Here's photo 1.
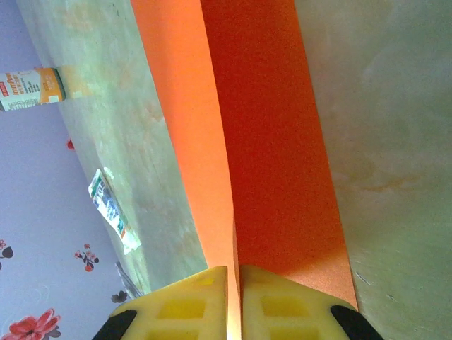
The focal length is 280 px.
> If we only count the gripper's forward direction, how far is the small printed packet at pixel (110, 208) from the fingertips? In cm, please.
27.9 cm
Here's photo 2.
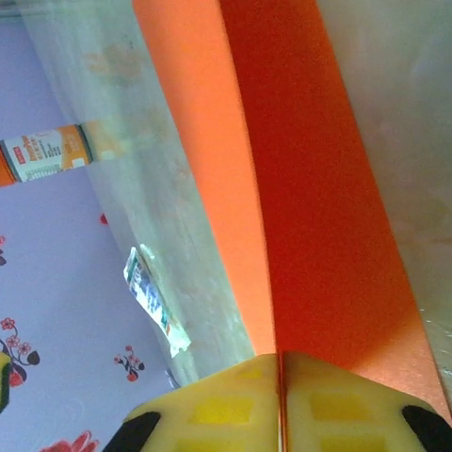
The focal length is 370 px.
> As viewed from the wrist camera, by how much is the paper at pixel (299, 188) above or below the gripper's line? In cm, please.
up: 4.3 cm
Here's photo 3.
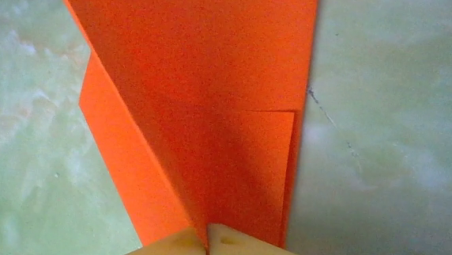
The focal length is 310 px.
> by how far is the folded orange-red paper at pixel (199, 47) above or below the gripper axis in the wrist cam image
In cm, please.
up: 4.9 cm
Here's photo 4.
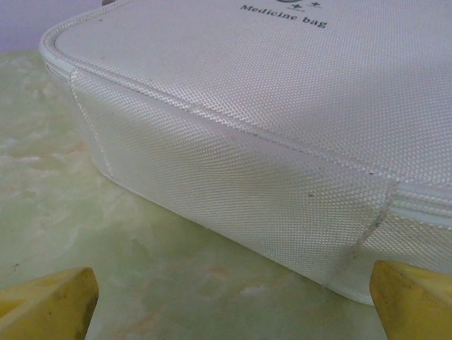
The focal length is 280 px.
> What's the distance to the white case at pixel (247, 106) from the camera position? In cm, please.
11.2 cm
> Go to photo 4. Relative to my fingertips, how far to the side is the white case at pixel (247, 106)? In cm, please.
right: 0.6 cm
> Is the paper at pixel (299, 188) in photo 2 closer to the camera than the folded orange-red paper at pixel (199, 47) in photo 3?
yes
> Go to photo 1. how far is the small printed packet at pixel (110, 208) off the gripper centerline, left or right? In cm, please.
left: 17.8 cm
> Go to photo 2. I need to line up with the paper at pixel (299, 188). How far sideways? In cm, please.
right: 0.5 cm
